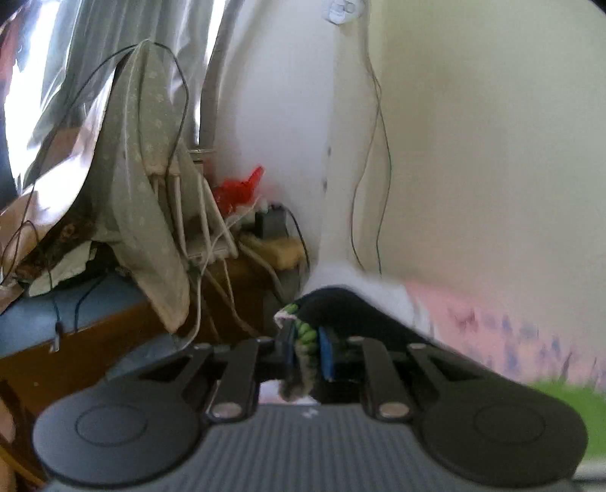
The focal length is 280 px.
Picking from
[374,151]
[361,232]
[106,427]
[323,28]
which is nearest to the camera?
[106,427]

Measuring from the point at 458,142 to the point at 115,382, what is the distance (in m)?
0.551

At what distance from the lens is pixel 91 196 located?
0.342 m

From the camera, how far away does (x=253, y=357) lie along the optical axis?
0.085m

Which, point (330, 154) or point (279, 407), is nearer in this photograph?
point (279, 407)

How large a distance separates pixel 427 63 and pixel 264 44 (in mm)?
335

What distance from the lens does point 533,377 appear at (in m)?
0.322

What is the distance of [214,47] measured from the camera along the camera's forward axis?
0.537 metres

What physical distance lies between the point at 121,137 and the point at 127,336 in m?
0.287

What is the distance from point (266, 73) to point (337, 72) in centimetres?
16.9

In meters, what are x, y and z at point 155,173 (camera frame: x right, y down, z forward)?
(-0.221, -0.123, 0.345)

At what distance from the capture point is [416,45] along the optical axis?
0.401 m

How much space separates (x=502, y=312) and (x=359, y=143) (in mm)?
447

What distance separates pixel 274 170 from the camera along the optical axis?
0.552 meters

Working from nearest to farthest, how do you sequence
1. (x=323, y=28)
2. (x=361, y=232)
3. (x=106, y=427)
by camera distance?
(x=106, y=427) → (x=323, y=28) → (x=361, y=232)

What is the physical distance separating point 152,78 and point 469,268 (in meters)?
0.642

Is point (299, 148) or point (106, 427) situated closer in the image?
point (106, 427)

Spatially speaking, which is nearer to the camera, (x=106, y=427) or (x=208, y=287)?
(x=106, y=427)

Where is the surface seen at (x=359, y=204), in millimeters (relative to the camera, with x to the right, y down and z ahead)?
(105, -119, 593)

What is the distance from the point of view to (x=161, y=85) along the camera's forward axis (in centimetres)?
31.7

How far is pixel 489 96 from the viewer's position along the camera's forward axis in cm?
35.6

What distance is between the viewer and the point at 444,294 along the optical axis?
1.746 feet

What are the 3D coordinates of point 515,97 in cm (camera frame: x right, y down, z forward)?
(34.9, -27.7, 32.3)
